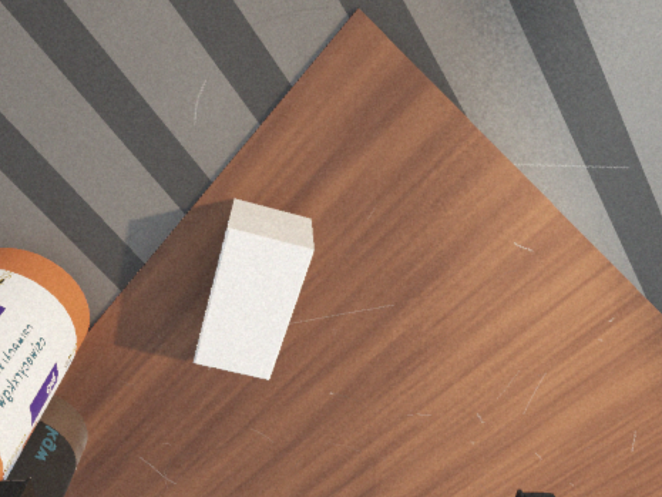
Query: Which sits in front relative to the camera, pixel x=171, y=402 or the block at pixel x=254, y=289?
Result: the block at pixel x=254, y=289
Query: Quick one: pixel x=587, y=71 or pixel x=423, y=279, which is farther out from the camera?
Result: pixel x=423, y=279
Query: the depth at pixel x=456, y=69? I need it in inches.
Result: 6.7 inches
